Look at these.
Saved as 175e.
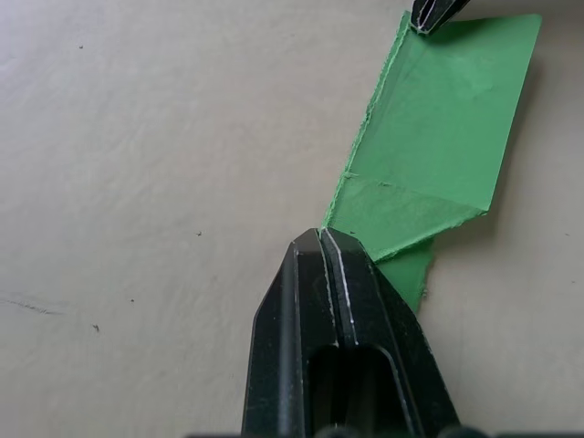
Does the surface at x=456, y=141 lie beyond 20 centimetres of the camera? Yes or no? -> No.
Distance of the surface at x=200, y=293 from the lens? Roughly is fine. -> It's 10 centimetres away.
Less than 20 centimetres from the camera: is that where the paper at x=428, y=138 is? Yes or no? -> Yes.
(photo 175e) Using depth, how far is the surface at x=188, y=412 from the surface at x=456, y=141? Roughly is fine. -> 11 centimetres or so.
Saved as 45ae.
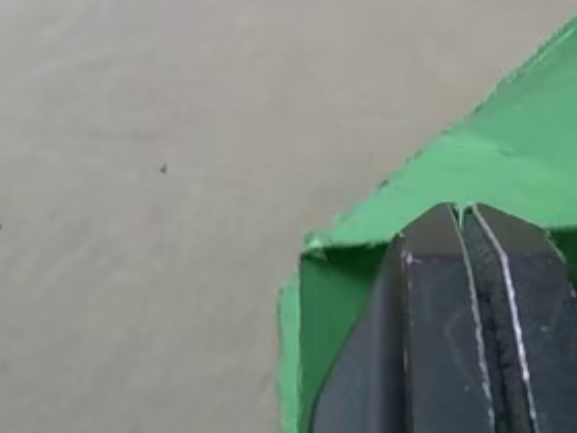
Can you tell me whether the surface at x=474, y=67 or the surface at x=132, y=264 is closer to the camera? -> I'd say the surface at x=132, y=264.
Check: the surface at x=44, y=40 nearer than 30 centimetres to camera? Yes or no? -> Yes.
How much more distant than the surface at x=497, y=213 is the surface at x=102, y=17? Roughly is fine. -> Roughly 6 centimetres.
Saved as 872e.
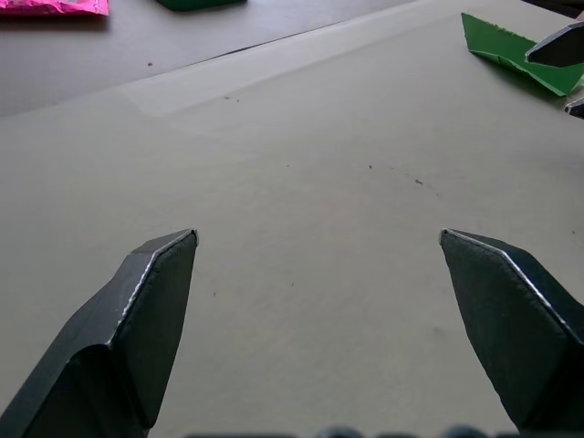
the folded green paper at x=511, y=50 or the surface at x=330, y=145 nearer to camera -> The surface at x=330, y=145.
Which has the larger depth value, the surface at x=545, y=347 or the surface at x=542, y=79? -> The surface at x=542, y=79 sits farther back.
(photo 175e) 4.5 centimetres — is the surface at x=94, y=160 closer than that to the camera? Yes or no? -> No.
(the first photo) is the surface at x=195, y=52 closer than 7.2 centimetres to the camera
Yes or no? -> No.
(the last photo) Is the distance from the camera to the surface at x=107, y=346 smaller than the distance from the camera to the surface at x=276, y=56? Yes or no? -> Yes.
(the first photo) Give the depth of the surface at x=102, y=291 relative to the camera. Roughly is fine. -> Maybe 10 centimetres.
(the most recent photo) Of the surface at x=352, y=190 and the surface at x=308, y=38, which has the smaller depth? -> The surface at x=352, y=190 is in front.
